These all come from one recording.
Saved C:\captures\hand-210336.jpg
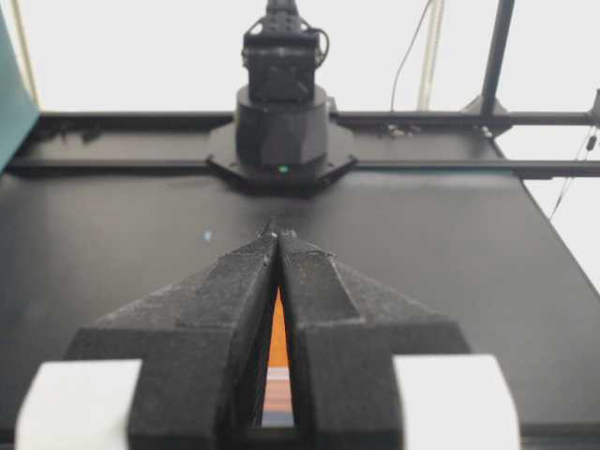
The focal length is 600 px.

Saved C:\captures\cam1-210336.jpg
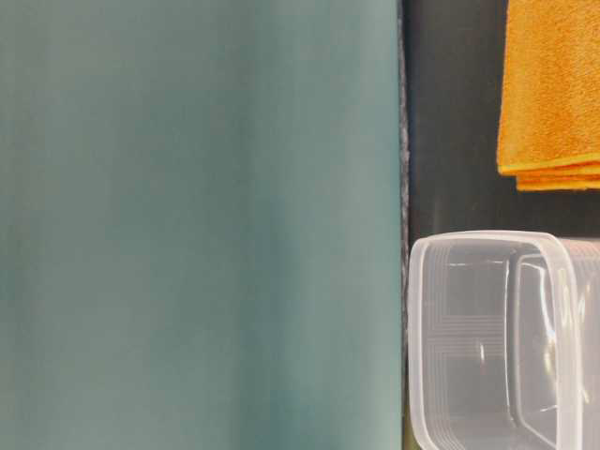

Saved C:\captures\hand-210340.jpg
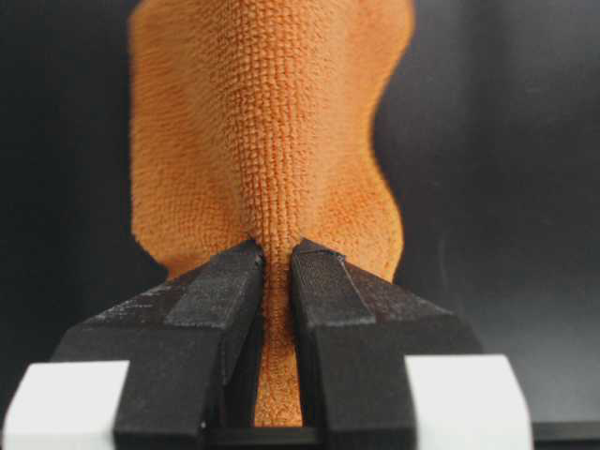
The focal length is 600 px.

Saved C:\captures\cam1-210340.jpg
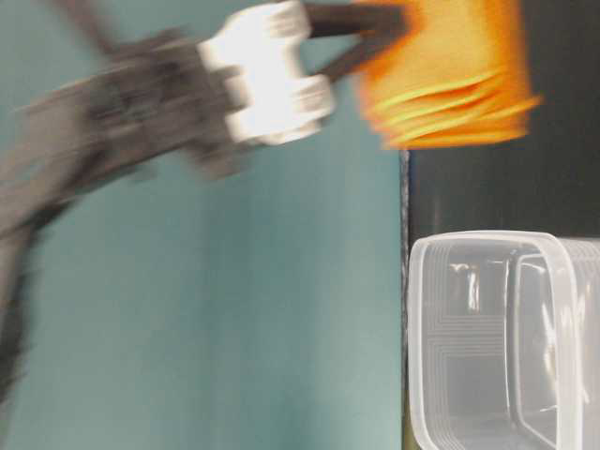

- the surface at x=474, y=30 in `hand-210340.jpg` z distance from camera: 27.1 centimetres
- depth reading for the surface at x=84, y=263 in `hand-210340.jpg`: 28.5 centimetres
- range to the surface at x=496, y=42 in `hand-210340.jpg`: 27.1 centimetres
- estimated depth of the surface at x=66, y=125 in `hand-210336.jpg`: 82.7 centimetres
